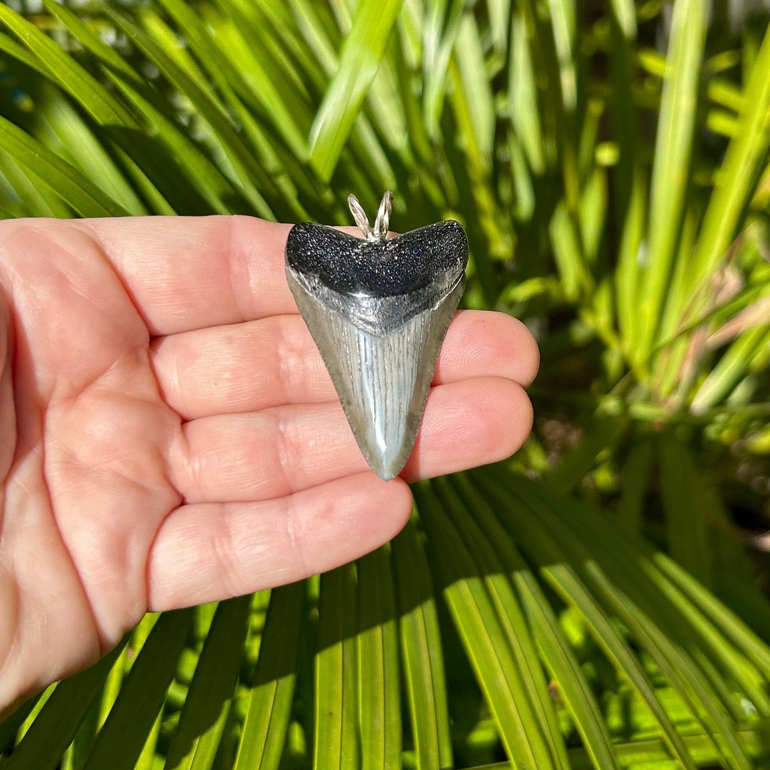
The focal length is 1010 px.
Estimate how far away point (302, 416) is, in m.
0.202
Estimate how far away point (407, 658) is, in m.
0.179
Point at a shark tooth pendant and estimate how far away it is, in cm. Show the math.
Pixel: (378, 319)
Endpoints: (385, 194), (390, 478)
Size in pixels = sqrt((390 - 385)^2 + (478 - 194)^2) = 284 px
Real size ≈ 5.7 cm
Distance from the camera = focal length * real size / size in pixels = 1010 * 5.7 / 284 = 20.3 cm
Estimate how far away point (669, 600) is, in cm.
19.9
